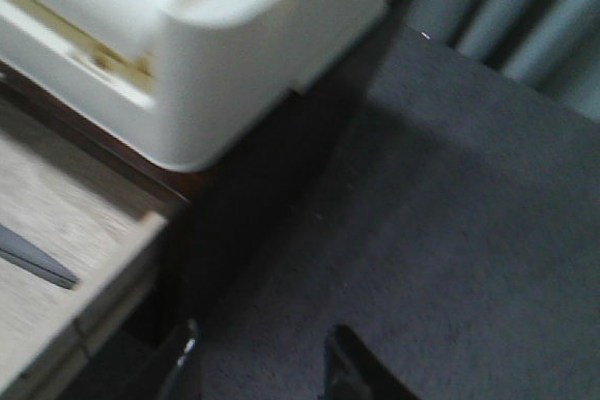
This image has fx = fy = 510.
Bucketing x into two bins where bin 0 is the right half, which does the part of the drawer located at (106, 229) fall in, column 1 or column 0? Answer: column 1
With columns numbered from the right edge, is the column shift that would bring the drawer located at (106, 229) to the centre positive or negative? Answer: negative
